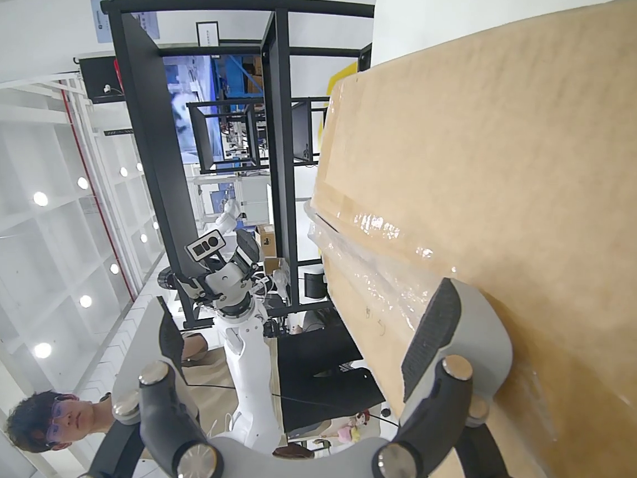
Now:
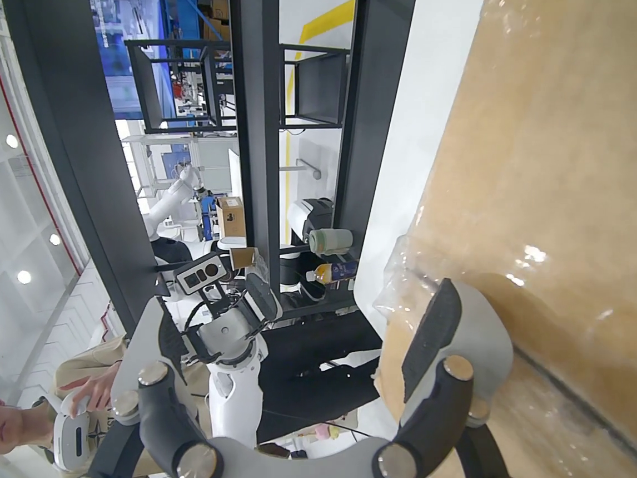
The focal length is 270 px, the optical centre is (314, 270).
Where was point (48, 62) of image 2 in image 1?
[148, 127]
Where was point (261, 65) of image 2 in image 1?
[281, 123]
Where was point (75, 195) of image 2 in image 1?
[161, 210]
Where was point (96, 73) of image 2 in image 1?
[172, 132]
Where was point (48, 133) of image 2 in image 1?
[147, 170]
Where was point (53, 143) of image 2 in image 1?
[150, 177]
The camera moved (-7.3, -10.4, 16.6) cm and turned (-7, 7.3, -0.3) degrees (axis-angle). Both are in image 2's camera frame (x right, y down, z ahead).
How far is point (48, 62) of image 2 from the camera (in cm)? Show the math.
Match in image 1: (148, 127)
Lens distortion: too large to triangulate
Estimated depth ≈ 34.6 cm
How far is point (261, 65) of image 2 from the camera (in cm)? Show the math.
Match in image 1: (281, 123)
Lens distortion: too large to triangulate
Estimated depth ≈ 43.3 cm
